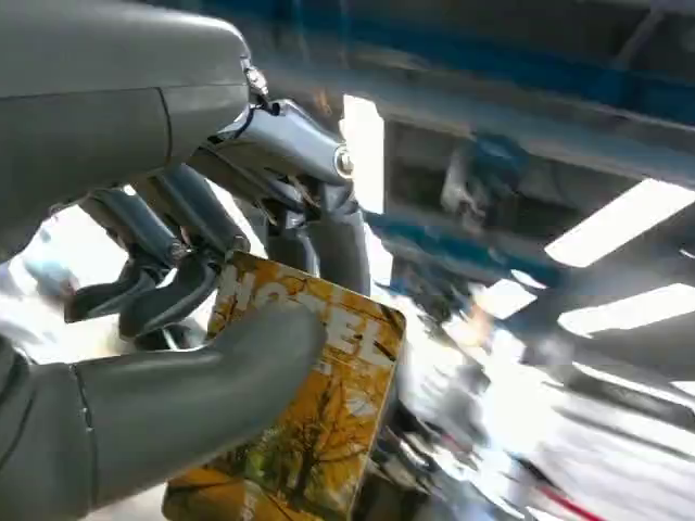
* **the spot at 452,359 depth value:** 1749mm
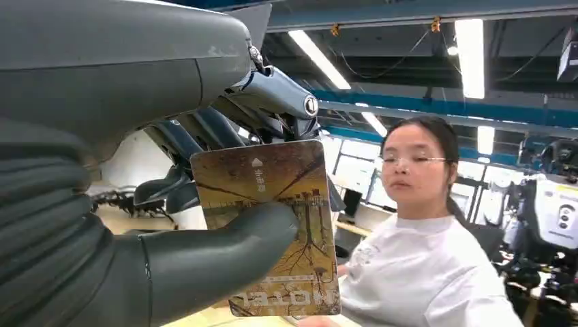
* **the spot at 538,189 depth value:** 1356mm
